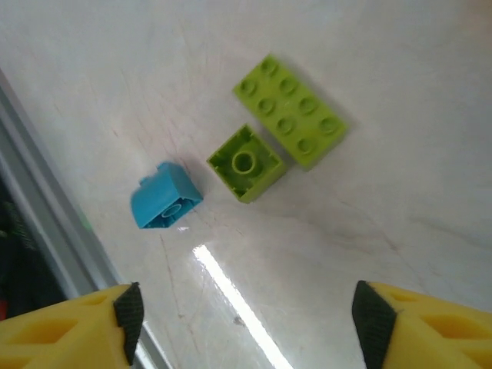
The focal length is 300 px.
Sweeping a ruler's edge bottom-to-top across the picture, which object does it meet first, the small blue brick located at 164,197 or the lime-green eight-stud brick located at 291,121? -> the small blue brick
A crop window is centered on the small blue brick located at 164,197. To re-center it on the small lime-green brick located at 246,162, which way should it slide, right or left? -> right
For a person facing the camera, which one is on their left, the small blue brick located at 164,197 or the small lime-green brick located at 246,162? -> the small lime-green brick
